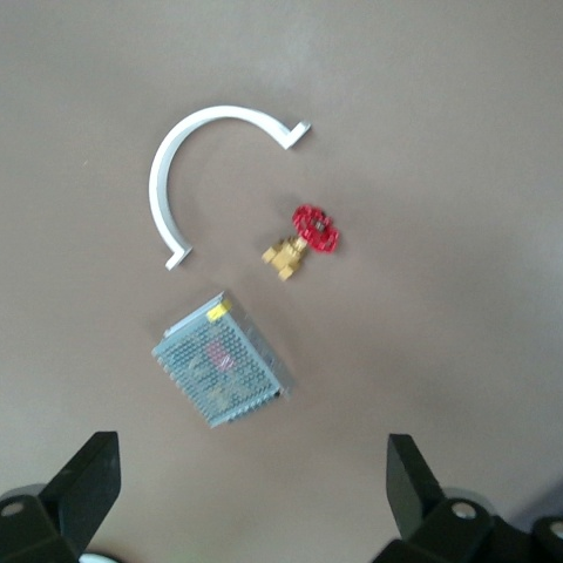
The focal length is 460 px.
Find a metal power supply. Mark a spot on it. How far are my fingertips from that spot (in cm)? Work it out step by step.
Where the fingertips would meet: pixel (253, 458), depth ≈ 16.4 cm
Metal power supply: pixel (221, 375), depth ≈ 48.8 cm
Forward = object depth - fingertip depth = 48.8 - 16.4 = 32.4 cm
Right of the fingertips ≈ -5.5 cm
Down from the fingertips ≈ 3.4 cm
Distance = √(forward² + right² + down²) = √(32.4² + (-5.5)² + 3.4²) = 33.0 cm
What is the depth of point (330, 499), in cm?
54.6
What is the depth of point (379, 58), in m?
0.40
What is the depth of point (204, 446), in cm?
55.9
